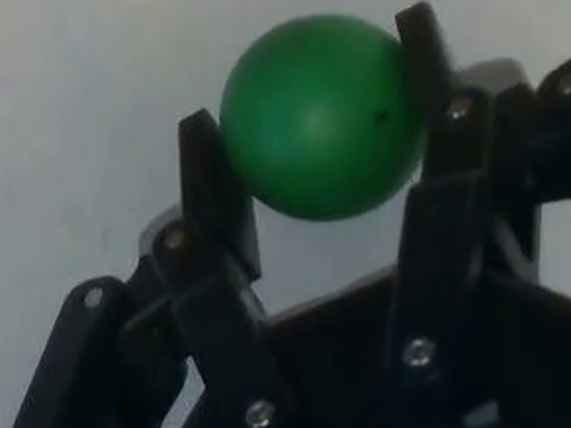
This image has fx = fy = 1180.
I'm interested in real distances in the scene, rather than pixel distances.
### What distance separates the point at (x=235, y=32) from the point at (x=558, y=8)? No need to be exact. Answer in a sentence.
Taking depth into account, the point at (x=235, y=32) and the point at (x=558, y=8) are 4 inches apart.

### What's the distance to the point at (x=178, y=32) from the camera position? No need to be exact. Answer in a sentence.
The photo places the point at (x=178, y=32) at a depth of 17 inches.

### What's the depth to the point at (x=554, y=6)? No need to be exact. Tell me briefly.
The point at (x=554, y=6) sits 17 inches from the camera.

### depth from camera for the point at (x=71, y=268)
No need to be exact. Answer in a sentence.
In camera coordinates, the point at (x=71, y=268) has a depth of 20 inches.

### In the actual world, the point at (x=71, y=268) is how far from the point at (x=268, y=223)? No need to be exact. Answer in a sentence.
The point at (x=71, y=268) and the point at (x=268, y=223) sit about 4 inches from each other.

### The point at (x=370, y=243) is how far from the camera? No need to be exact. Answer in a sentence.
From the viewpoint of this photo, the point at (x=370, y=243) is 19 inches away.

### Compute the depth of the point at (x=558, y=8) in camera coordinates. No need to be exact. Answer in a sentence.
The distance from the camera to the point at (x=558, y=8) comes out to 17 inches.

